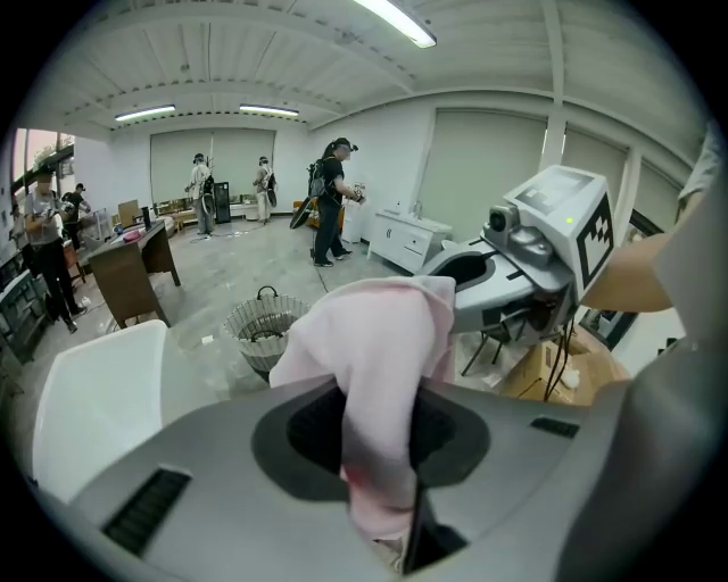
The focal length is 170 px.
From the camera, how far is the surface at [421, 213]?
about 2.57 m

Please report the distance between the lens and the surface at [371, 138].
about 2.74 m

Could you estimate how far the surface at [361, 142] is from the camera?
about 2.94 m

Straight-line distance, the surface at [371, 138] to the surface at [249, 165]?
about 3.73 m

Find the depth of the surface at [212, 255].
about 2.12 m

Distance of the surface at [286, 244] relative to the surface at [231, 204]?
about 3.20 m

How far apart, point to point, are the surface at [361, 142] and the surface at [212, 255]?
about 3.53 m

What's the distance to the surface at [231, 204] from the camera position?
about 3.93 m

